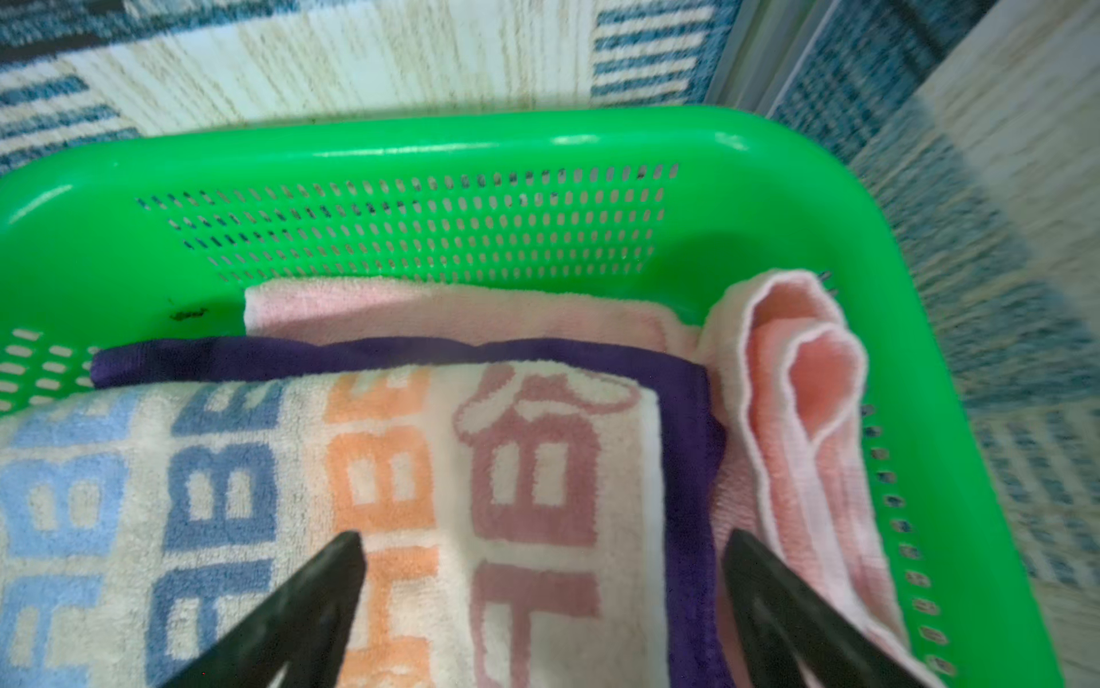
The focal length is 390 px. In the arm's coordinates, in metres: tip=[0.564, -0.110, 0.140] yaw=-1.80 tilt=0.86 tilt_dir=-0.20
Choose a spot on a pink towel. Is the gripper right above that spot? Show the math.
Pink towel: at (804, 417)
Spot straight below the gripper: (541, 552)
Gap right in the image: about 0.089 m
Gap up in the image: about 0.037 m
Image right, in the arm's axes = (cos(yaw), sin(yaw)) = (cos(-1.80), sin(-1.80)) = (-0.227, -0.974)
Image up, in the arm's axes = (-sin(yaw), cos(yaw)) = (0.974, -0.227)
Move = gap right * image right + gap up * image up = 0.089 * (-0.227, -0.974) + 0.037 * (0.974, -0.227) = (0.016, -0.095) m
Goal = tip + move = (0.564, -0.110) + (0.016, -0.095) = (0.580, -0.205) m
Length of the move = sqrt(0.016^2 + (-0.095)^2) = 0.096 m
Lined up (within 0.02 m)? 0.096 >= 0.02, so no
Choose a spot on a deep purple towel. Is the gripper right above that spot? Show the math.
Deep purple towel: at (691, 476)
Spot straight below the gripper: (541, 552)
Gap right in the image: about 0.055 m
Gap up in the image: about 0.021 m
Image right, in the arm's axes = (cos(yaw), sin(yaw)) = (cos(-1.80), sin(-1.80)) = (-0.227, -0.974)
Image up, in the arm's axes = (-sin(yaw), cos(yaw)) = (0.974, -0.227)
Move = gap right * image right + gap up * image up = 0.055 * (-0.227, -0.974) + 0.021 * (0.974, -0.227) = (0.008, -0.058) m
Goal = tip + move = (0.564, -0.110) + (0.008, -0.058) = (0.572, -0.168) m
Length of the move = sqrt(0.008^2 + (-0.058)^2) = 0.059 m
Lined up (within 0.02 m)? 0.059 >= 0.02, so no
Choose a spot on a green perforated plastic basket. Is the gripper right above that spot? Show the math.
Green perforated plastic basket: at (417, 149)
Spot straight below the gripper: (541, 552)
Gap right in the image: about -0.051 m
Gap up in the image: about 0.140 m
Image right, in the arm's axes = (cos(yaw), sin(yaw)) = (cos(-1.80), sin(-1.80)) = (-0.227, -0.974)
Image up, in the arm's axes = (-sin(yaw), cos(yaw)) = (0.974, -0.227)
Move = gap right * image right + gap up * image up = -0.051 * (-0.227, -0.974) + 0.140 * (0.974, -0.227) = (0.148, 0.018) m
Goal = tip + move = (0.564, -0.110) + (0.148, 0.018) = (0.712, -0.092) m
Length of the move = sqrt(0.148^2 + 0.018^2) = 0.149 m
Lined up (within 0.02 m)? 0.149 >= 0.02, so no
